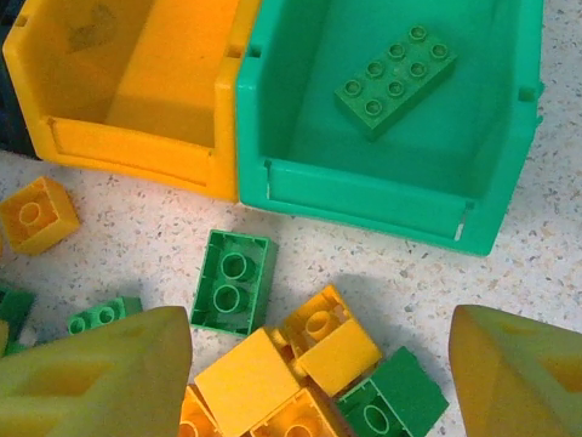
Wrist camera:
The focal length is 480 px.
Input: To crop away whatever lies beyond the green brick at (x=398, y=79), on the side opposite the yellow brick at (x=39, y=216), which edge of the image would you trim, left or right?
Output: Right.
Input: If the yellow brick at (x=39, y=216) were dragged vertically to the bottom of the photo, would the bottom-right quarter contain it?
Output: No.
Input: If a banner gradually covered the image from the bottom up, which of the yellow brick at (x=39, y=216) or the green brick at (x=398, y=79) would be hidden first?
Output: The yellow brick.
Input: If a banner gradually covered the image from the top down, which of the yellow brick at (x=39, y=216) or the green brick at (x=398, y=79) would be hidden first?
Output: The green brick.
